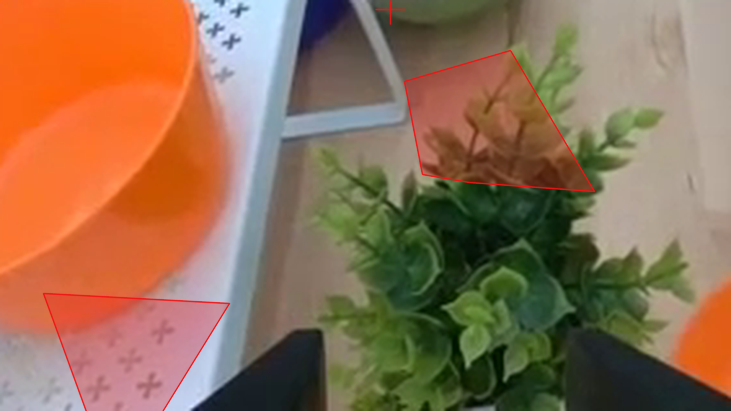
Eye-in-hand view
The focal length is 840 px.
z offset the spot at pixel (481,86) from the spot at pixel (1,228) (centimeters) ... 19.0
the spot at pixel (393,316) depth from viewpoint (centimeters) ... 24.9
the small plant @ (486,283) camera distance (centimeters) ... 21.8
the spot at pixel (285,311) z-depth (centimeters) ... 41.7
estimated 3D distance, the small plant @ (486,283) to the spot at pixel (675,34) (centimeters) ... 28.7
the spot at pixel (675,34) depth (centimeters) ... 44.6
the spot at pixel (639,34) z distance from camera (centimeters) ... 45.3
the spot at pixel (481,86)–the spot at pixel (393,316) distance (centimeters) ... 24.4
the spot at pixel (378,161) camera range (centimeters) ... 45.7
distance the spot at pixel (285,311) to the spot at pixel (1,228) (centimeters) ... 16.9
